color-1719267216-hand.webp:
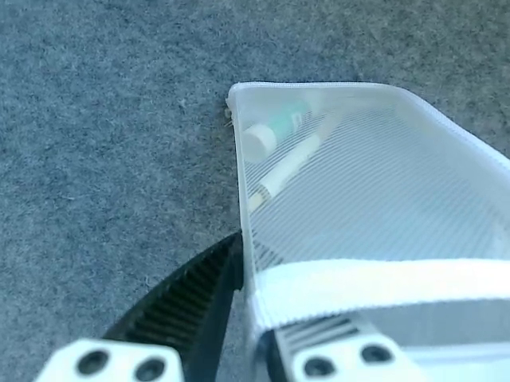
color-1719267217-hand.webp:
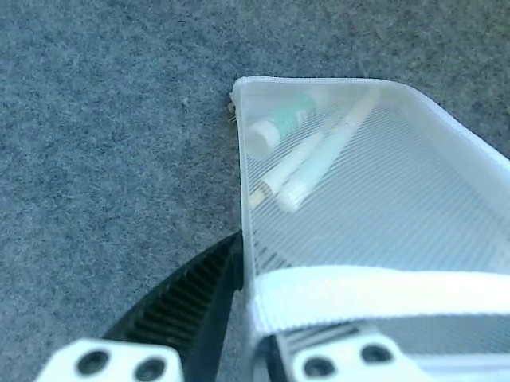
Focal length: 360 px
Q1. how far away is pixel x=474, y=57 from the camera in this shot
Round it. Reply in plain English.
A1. About 26cm.

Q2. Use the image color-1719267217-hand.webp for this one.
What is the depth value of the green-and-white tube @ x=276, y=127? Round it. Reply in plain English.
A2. The depth is 25cm.

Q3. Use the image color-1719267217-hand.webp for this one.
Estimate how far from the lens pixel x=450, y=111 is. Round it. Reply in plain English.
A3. Roughly 26cm.

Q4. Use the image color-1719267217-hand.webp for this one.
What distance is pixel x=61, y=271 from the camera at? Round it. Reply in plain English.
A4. 25cm.

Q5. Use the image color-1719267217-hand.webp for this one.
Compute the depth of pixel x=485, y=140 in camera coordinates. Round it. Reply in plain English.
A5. 26cm, roughly.

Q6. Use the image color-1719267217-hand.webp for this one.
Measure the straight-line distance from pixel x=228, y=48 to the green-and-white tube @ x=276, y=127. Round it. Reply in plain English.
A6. My estimate is 7cm.

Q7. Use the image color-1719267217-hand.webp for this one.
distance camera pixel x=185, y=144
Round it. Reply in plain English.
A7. Its depth is about 26cm.

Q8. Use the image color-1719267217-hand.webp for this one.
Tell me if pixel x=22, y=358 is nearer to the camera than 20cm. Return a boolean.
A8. false

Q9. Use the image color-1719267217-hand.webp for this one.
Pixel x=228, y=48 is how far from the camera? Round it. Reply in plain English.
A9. 27cm from the camera.

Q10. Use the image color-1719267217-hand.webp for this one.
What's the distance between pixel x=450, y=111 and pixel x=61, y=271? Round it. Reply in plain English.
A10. Just about 30cm.

